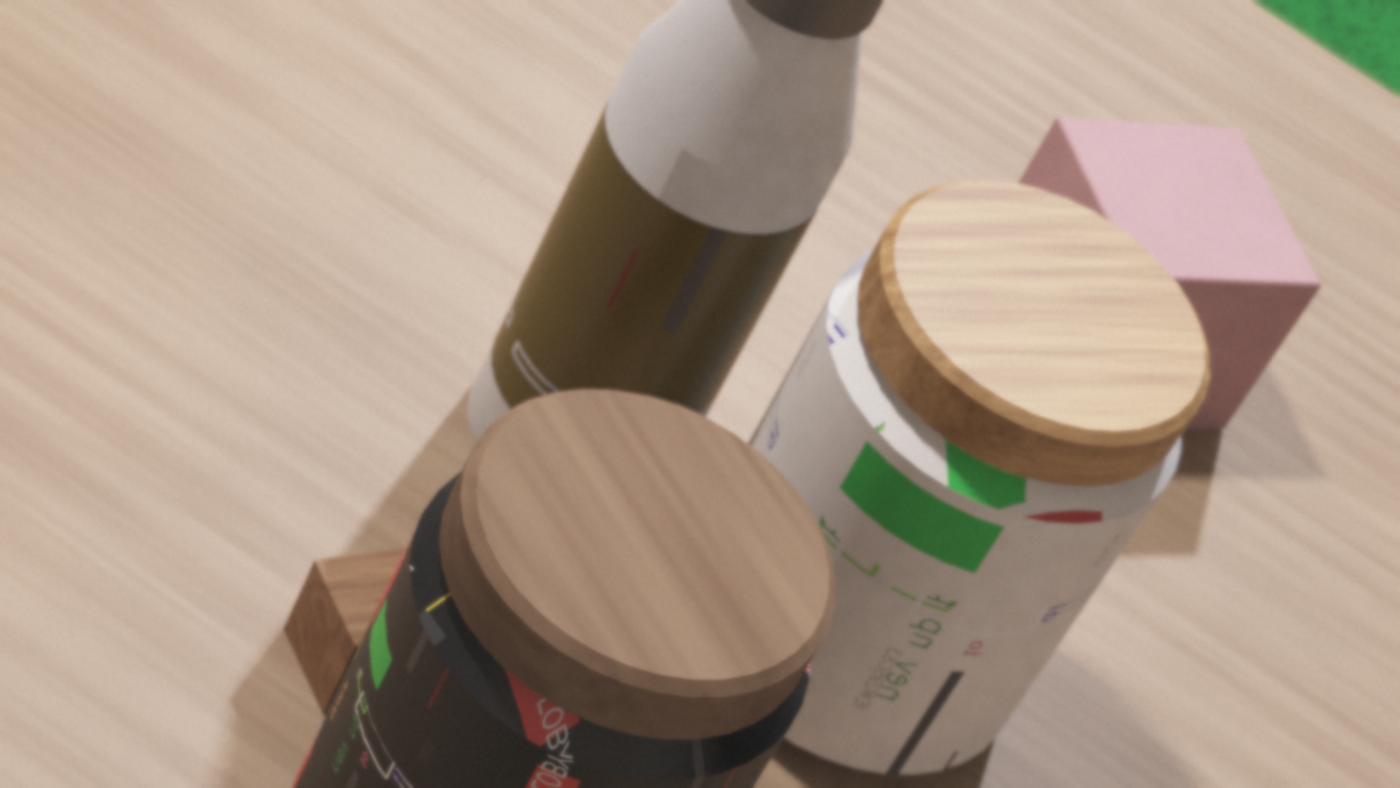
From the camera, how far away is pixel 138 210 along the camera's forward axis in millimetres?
769

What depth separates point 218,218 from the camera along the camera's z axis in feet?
2.545

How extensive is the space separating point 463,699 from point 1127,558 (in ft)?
0.784

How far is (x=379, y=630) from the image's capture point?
62.9 centimetres

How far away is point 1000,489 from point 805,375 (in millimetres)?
46

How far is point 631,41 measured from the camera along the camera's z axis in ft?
2.839

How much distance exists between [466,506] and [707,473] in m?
0.045

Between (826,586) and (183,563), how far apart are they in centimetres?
14.6

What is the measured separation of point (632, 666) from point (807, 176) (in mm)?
137

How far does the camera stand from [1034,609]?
27.57 inches

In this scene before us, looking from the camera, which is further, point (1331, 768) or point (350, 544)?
point (1331, 768)

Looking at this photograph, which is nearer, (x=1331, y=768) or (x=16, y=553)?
(x=16, y=553)

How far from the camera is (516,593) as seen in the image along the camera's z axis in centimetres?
59.5

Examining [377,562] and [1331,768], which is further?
[1331,768]

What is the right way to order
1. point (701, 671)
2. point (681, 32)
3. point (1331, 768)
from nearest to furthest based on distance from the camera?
point (701, 671)
point (681, 32)
point (1331, 768)

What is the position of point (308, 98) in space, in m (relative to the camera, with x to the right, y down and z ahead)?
(-0.084, -0.063, 0.811)

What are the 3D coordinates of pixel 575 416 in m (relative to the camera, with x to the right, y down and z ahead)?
(-0.021, 0.004, 0.627)

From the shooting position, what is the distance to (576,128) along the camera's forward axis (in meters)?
0.837

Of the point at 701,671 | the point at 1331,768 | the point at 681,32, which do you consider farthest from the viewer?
the point at 1331,768

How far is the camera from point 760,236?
0.705 m

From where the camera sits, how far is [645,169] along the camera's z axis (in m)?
0.699

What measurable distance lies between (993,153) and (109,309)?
235 mm

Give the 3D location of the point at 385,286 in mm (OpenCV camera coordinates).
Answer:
(-65, -22, 780)
